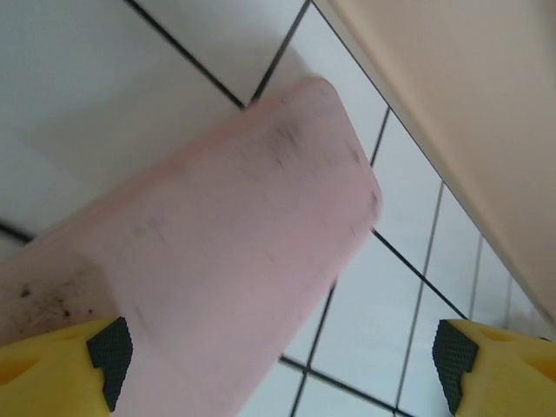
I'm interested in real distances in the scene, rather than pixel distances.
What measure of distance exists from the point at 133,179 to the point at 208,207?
3.1 centimetres

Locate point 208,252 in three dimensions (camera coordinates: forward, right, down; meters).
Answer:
(0.137, -0.027, 0.017)

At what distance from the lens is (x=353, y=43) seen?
0.777 feet

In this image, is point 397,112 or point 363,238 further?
point 397,112

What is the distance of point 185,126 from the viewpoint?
0.149m

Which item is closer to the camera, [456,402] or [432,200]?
[456,402]

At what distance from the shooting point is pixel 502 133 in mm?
286

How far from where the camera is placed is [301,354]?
0.184 m

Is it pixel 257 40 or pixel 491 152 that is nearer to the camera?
pixel 257 40

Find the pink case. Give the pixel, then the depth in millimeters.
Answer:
[225,261], 142 millimeters

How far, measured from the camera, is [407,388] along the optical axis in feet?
0.816

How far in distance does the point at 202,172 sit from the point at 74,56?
6.1 cm

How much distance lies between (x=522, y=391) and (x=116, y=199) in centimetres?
12.4

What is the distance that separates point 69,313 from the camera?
0.346 ft

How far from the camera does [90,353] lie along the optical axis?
0.250 feet

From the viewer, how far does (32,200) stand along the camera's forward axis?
112 millimetres

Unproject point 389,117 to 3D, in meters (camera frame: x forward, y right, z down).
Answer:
(0.260, 0.086, -0.071)

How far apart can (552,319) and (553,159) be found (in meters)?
0.376
